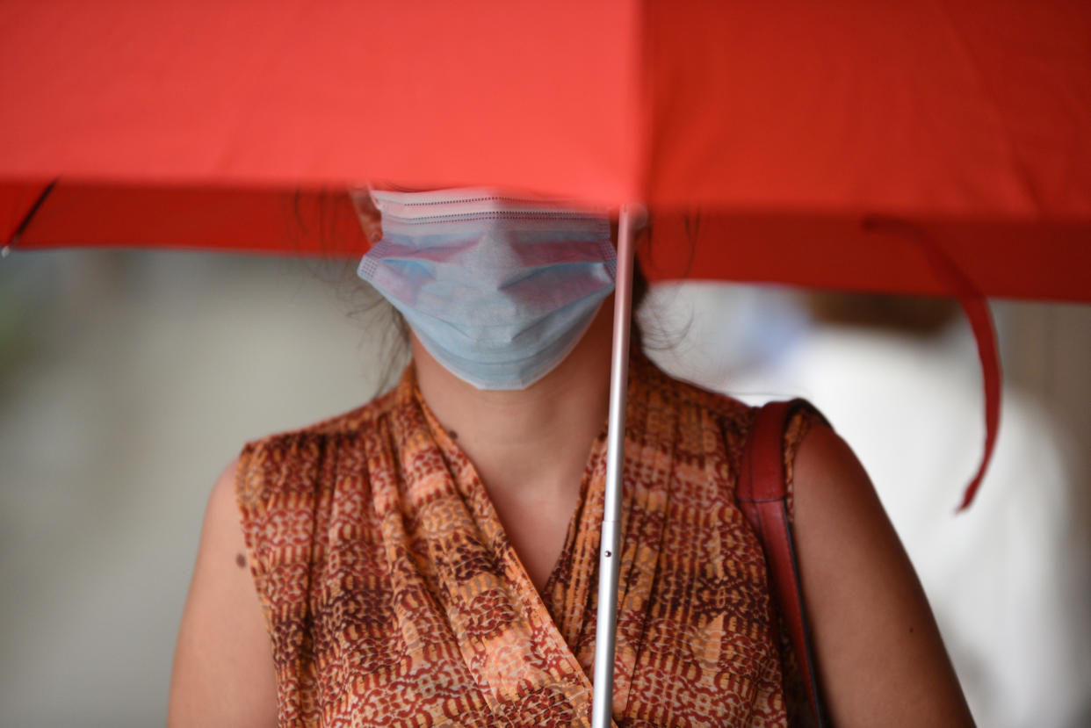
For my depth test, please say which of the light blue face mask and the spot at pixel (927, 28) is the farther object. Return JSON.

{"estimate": "light blue face mask"}

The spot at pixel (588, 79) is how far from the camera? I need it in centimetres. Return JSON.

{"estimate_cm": 71.1}

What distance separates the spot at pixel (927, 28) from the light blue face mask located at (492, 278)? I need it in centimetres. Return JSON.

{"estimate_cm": 31.2}

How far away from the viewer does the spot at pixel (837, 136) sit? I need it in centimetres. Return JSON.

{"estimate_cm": 73.0}

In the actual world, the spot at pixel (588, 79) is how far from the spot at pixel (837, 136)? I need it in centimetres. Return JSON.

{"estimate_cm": 11.1}

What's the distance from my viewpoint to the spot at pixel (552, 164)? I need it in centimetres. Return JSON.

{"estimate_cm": 70.1}

